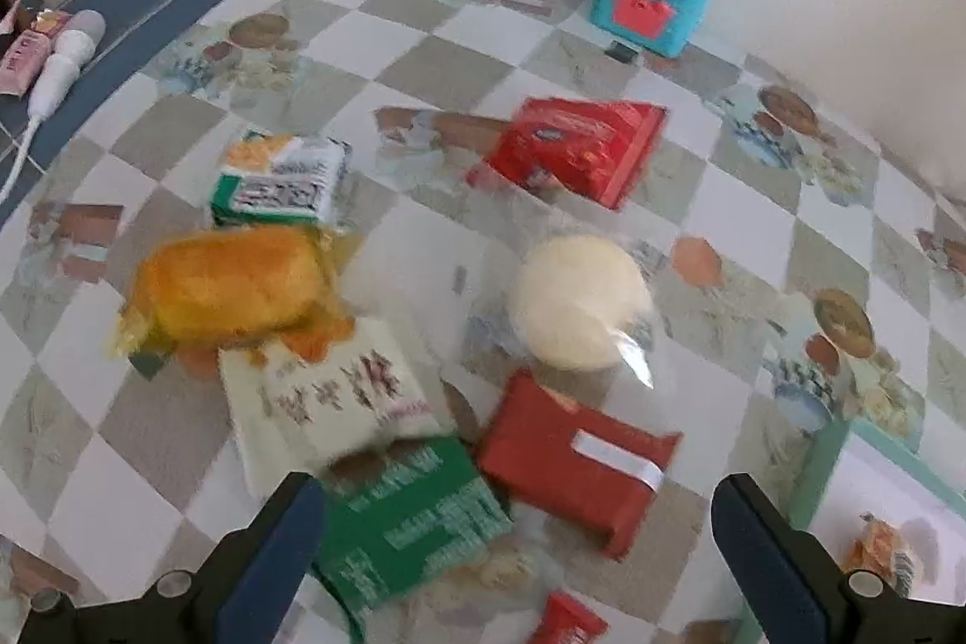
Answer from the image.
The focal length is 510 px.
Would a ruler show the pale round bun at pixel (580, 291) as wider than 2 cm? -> yes
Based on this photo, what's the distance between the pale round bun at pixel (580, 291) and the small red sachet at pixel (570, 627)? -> 13.3 cm
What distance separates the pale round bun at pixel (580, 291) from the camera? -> 19.6 cm
